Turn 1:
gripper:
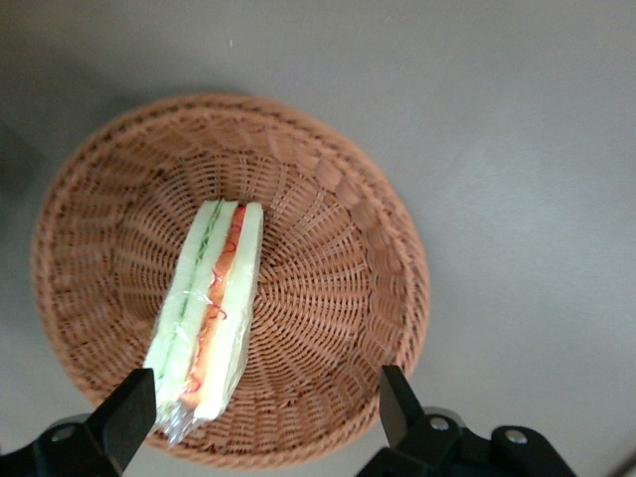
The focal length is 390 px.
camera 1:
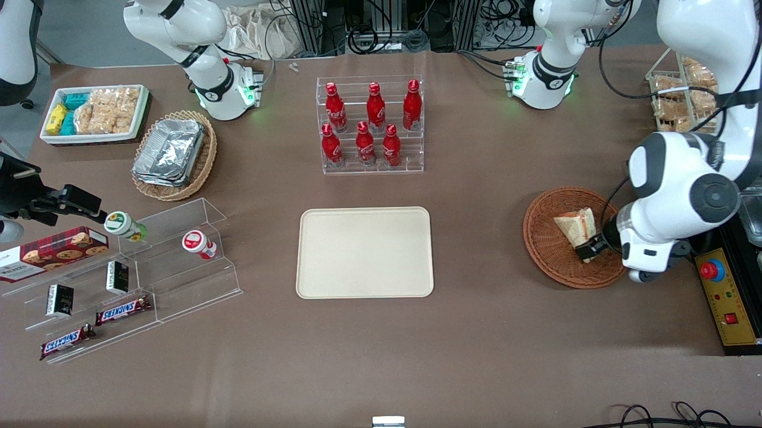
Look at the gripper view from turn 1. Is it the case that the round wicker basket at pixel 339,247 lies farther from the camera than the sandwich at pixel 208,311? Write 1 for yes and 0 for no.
1

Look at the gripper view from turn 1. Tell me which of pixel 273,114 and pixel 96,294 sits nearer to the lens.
Pixel 273,114.

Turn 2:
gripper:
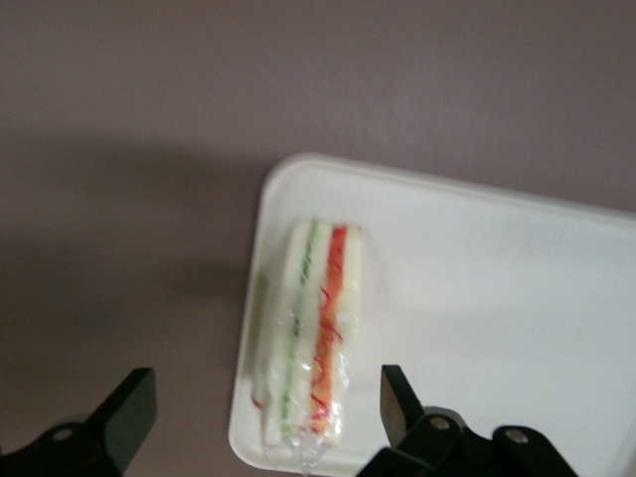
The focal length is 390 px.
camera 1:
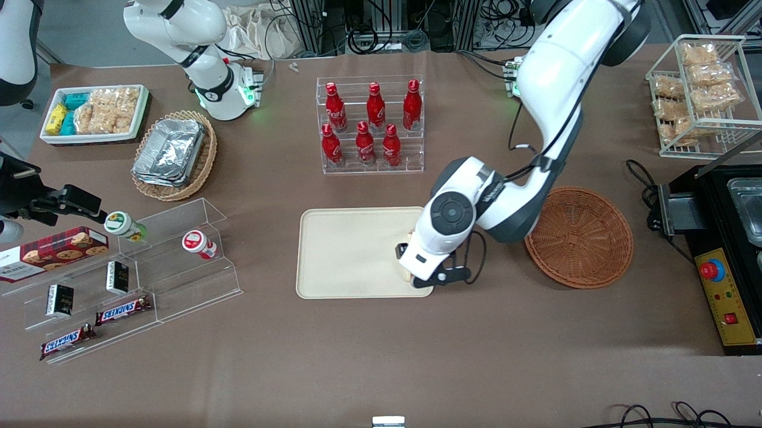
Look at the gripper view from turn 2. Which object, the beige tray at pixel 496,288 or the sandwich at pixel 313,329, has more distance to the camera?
The beige tray.

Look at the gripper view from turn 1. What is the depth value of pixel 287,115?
9.7 in.

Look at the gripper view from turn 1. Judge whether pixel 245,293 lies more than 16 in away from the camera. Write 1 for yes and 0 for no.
0

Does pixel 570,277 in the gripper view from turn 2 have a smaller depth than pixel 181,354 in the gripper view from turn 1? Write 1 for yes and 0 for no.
0

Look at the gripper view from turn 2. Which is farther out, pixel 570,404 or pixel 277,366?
Pixel 570,404.

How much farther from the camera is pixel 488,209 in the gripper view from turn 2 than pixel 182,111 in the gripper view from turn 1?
1.6 in.

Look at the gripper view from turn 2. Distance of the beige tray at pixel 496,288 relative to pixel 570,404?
5.4 in.

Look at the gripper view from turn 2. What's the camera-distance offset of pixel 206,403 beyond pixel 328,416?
3.9 in.

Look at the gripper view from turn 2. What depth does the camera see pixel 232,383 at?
12.5 in.

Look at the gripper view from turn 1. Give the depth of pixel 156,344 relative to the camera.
9.2 in.

